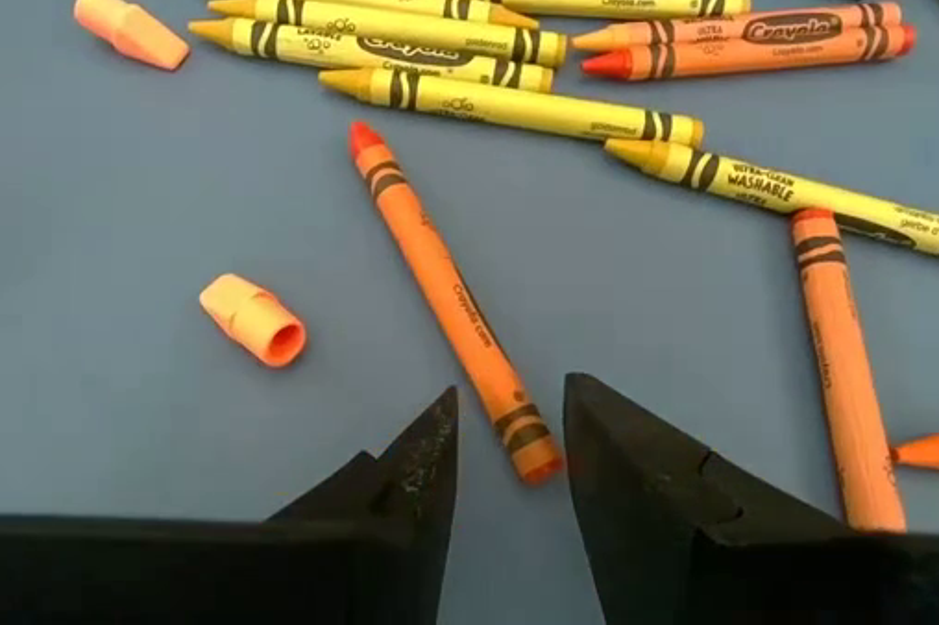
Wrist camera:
Width across the short orange stub at (254, 317), please. I need it in m. Round it.
0.01
distance from camera to the short orange stub at (254, 317)? I need it in m. Round it.
0.11
